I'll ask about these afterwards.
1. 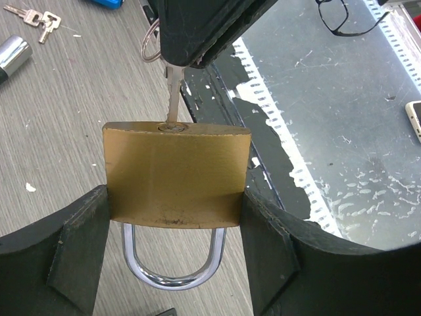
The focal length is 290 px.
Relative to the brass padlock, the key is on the left in the image.
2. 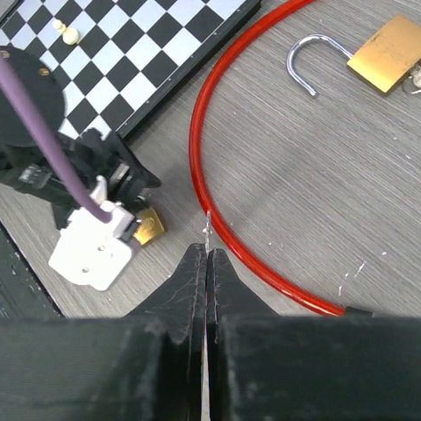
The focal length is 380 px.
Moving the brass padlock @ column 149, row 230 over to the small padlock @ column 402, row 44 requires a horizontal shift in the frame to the right.
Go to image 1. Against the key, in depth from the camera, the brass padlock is closer.
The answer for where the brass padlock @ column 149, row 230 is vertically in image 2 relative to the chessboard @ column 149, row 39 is down.
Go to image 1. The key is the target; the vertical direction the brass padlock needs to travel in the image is up.
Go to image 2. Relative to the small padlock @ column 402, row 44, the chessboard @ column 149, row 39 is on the left in the image.
